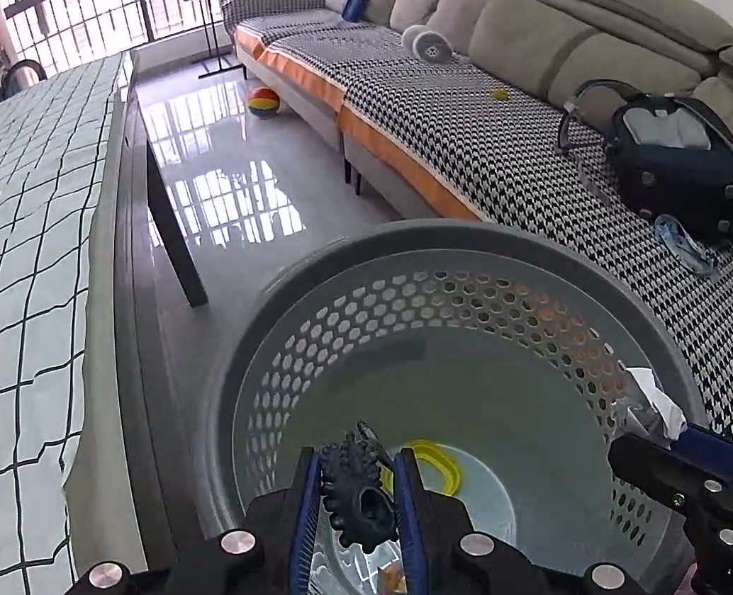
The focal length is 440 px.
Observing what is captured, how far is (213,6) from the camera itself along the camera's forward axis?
2928 mm

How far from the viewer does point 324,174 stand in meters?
1.664

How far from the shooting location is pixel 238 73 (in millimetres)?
2722

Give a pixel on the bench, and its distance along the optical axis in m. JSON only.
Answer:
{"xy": [1, 231], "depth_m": 0.262}

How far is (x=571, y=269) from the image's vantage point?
0.254 m

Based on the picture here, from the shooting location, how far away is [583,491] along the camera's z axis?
265 millimetres

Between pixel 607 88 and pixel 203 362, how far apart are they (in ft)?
4.213

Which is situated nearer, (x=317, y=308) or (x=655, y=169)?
(x=317, y=308)

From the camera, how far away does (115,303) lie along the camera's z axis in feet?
0.689

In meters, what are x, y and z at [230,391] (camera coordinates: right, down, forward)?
(-0.066, 0.045, 0.200)

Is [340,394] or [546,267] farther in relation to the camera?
[340,394]

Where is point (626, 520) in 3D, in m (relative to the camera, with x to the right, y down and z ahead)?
(0.154, 0.125, 0.196)

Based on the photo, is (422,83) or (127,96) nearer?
(127,96)

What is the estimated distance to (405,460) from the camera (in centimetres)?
10.7

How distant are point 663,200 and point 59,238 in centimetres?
91.9

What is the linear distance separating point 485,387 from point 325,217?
120.5cm

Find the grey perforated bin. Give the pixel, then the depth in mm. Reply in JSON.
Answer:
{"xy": [427, 246], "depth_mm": 278}

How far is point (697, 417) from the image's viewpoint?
0.560 ft

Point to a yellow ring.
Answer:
(439,465)

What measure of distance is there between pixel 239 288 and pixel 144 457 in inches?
44.08

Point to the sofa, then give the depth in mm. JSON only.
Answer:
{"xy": [498, 112], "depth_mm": 1023}

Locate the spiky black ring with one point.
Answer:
[360, 494]
